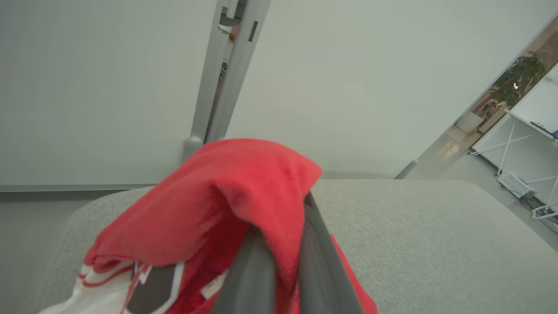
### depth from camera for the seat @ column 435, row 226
Looking through the camera, the seat @ column 435, row 226 is about 35.4 cm away.

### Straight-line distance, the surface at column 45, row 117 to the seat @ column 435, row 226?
Straight-line distance, the surface at column 45, row 117 to the seat @ column 435, row 226: 69.0 cm.

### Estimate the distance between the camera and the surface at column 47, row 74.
The range from the camera to the surface at column 47, row 74 is 30.8 cm.

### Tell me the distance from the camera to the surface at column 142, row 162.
From where the picture was taken, the surface at column 142, row 162 is about 47.9 cm away.

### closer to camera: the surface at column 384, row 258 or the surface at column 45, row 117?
Comparing how far the surface at column 384, row 258 and the surface at column 45, row 117 are from the camera, the nearer is the surface at column 384, row 258.

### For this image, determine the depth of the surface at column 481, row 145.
Seen from the camera, the surface at column 481, row 145 lies at a depth of 284.5 cm.

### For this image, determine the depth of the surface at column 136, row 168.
The photo places the surface at column 136, row 168 at a depth of 48.2 cm.

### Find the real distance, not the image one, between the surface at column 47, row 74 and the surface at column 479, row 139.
The direct distance between the surface at column 47, row 74 and the surface at column 479, row 139 works out to 406.7 cm.

